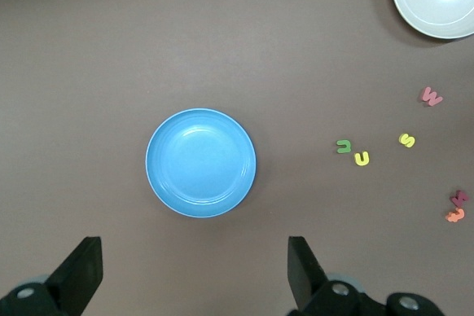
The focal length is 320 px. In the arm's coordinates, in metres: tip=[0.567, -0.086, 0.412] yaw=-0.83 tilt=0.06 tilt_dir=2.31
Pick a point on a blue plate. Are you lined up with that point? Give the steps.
Blue plate: pixel (201, 161)
Going straight down, the gripper lands at: (224, 138)
Offset right in the image ≈ -0.043 m
Offset up in the image ≈ -0.043 m
Image right, in the arm's axes = (cos(yaw), sin(yaw)) = (cos(-0.83), sin(-0.83)) = (0.675, -0.738)
Image up, in the arm's axes = (-sin(yaw), cos(yaw)) = (0.738, 0.675)
Move = offset right × image right + offset up × image up = -0.043 × (0.675, -0.738) + (-0.043) × (0.738, 0.675) = (-0.061, 0.003) m
New position = tip + move = (0.567, -0.086) + (-0.061, 0.003) = (0.506, -0.083) m
Length of the move = √((-0.061)² + 0.003²) = 0.061 m
Lined up (within 0.02 m)? 0.061 ≥ 0.02, so no
